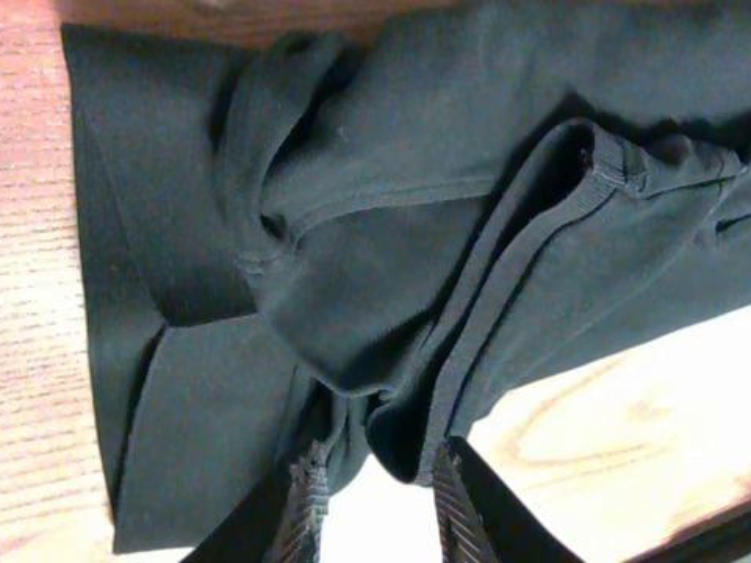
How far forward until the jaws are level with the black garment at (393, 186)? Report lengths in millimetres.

114 mm.

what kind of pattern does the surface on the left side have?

It has a light wood-grain pattern.

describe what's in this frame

A crumpled dark garment lies on a light wooden surface, with two black ridged gripper fingers at the bottom edge.

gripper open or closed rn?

Open, with a gap between the fingers

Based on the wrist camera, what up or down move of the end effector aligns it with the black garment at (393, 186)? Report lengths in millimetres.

Up 21 mm.

